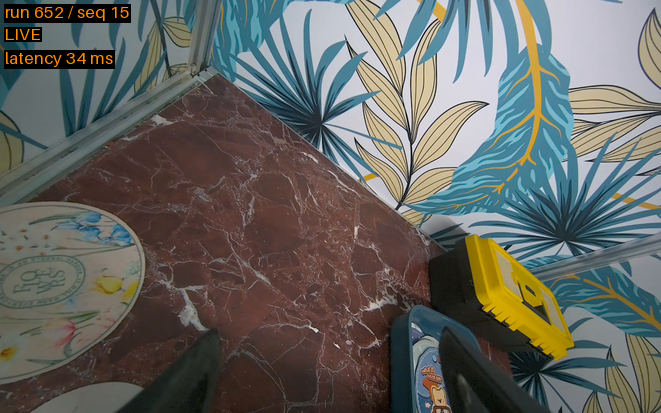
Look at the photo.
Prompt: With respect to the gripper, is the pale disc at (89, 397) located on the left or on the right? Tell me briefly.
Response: Left, I think.

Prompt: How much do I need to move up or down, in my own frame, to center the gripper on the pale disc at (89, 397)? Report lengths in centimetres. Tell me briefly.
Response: 18.3 cm down relative to the gripper axis.

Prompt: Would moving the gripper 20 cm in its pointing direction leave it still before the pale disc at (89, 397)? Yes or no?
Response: no

